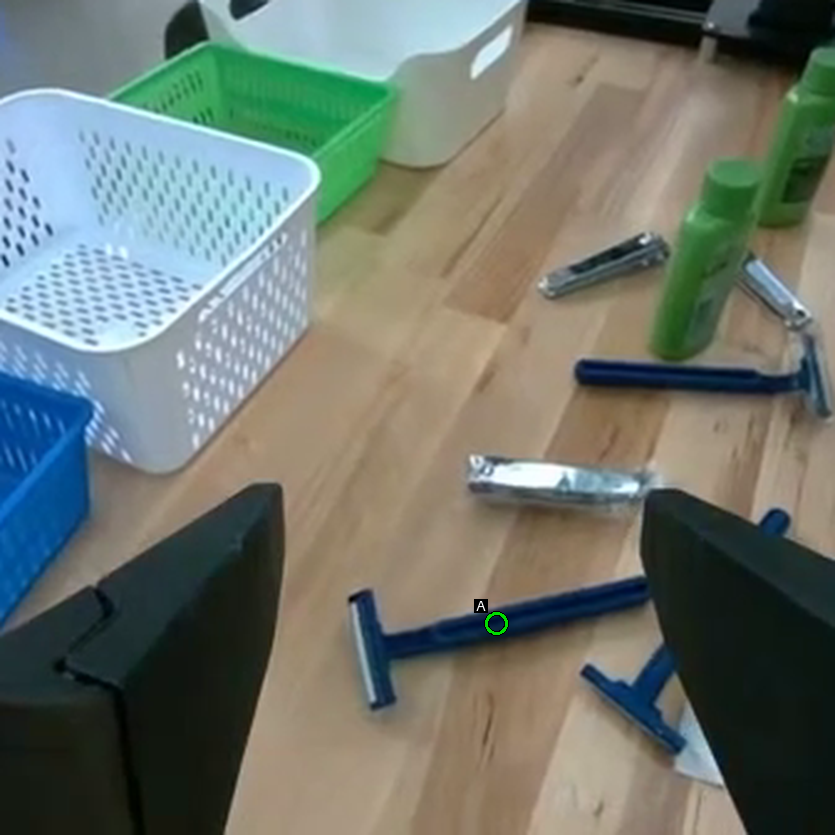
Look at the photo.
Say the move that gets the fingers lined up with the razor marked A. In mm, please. right by 28 mm / down by 123 mm
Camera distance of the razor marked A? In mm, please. about 294 mm
